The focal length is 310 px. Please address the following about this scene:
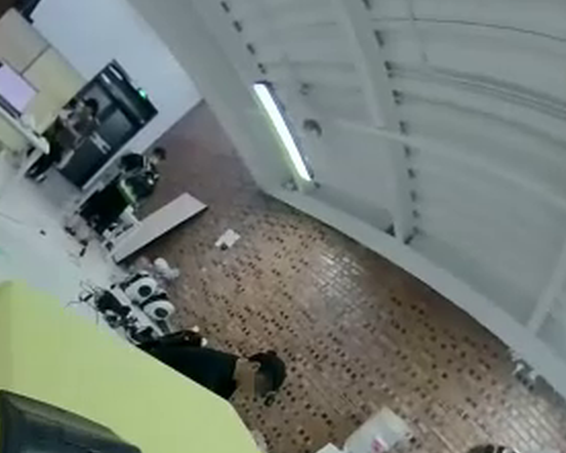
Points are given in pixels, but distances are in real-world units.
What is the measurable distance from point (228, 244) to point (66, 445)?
14.124 feet

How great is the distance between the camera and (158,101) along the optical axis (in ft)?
25.65

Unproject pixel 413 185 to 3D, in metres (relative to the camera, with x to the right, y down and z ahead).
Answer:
(1.224, -0.410, 3.149)

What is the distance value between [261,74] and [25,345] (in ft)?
12.53

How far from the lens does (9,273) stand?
4.597ft

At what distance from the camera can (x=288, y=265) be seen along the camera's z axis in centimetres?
378.3

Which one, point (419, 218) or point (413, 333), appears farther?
point (419, 218)

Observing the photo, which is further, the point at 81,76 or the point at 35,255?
the point at 81,76

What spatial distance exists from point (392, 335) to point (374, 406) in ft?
2.20

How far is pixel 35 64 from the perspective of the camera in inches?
154.08

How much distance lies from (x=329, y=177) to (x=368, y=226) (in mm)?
808

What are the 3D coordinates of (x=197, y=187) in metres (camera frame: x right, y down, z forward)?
(-1.516, -0.761, 5.767)

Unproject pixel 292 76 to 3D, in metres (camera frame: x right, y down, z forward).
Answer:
(0.151, -1.506, 3.289)

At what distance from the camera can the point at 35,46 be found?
3.83m

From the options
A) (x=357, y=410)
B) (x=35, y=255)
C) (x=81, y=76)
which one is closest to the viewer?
(x=35, y=255)

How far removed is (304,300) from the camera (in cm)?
336.7

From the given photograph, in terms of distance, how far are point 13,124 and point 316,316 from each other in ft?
9.89

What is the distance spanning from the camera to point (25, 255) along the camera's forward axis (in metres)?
1.79

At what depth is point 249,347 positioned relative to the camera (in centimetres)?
313.9

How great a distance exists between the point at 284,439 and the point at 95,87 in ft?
27.00

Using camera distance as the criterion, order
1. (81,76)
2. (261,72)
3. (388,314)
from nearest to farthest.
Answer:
(388,314)
(261,72)
(81,76)

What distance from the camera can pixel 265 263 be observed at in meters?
3.91

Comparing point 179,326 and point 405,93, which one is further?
point 179,326
